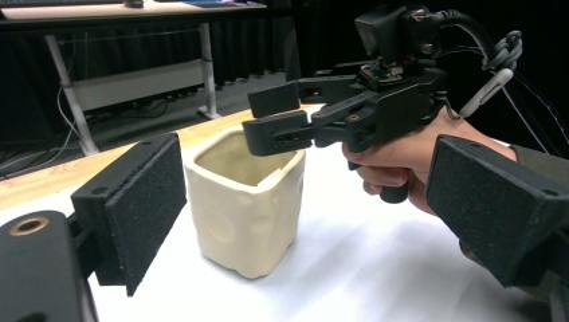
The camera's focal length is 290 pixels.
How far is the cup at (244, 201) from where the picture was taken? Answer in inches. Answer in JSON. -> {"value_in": 8.1}
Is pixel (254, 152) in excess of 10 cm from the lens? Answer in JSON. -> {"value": true}
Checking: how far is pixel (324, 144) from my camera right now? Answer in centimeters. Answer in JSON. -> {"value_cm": 18.8}
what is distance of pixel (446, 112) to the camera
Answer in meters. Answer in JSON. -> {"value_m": 0.196}
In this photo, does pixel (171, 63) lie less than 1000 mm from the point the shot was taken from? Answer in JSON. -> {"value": false}
